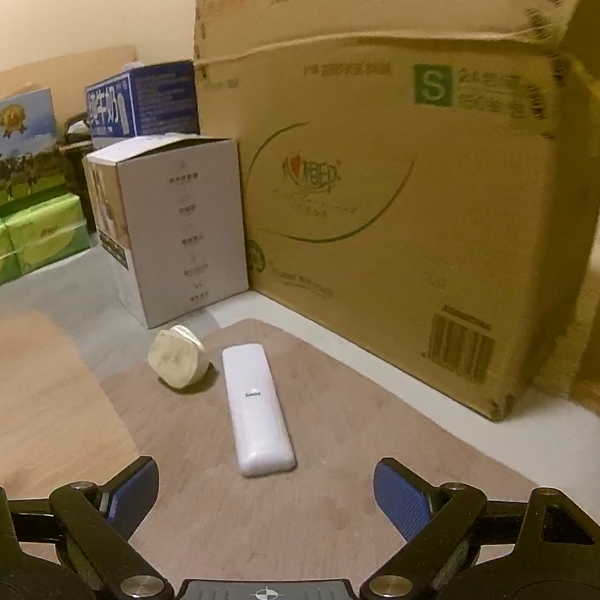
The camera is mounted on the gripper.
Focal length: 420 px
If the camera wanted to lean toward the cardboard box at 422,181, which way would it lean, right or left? right
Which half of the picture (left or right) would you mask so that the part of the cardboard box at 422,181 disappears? right
